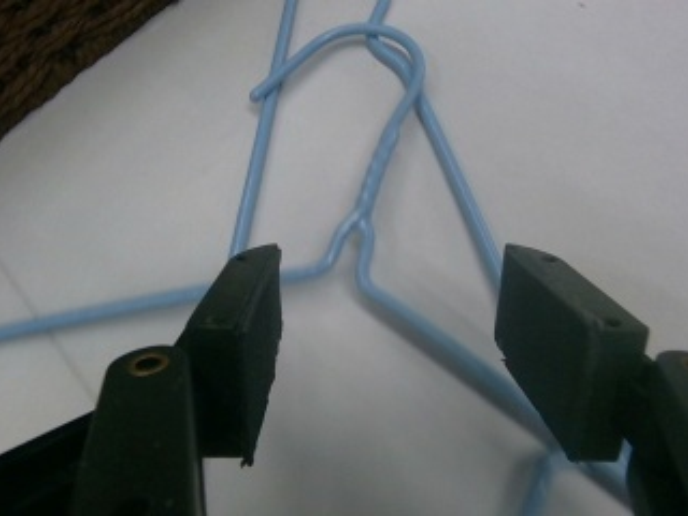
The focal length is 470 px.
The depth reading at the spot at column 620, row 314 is 7 cm.
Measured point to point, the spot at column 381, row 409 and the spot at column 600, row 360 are 7 cm apart.
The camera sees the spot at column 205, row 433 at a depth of 7 cm.
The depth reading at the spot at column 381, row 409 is 13 cm.
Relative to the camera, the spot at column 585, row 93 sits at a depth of 16 cm.
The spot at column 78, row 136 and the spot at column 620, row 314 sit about 19 cm from each other.
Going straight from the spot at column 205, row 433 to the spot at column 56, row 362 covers 11 cm.
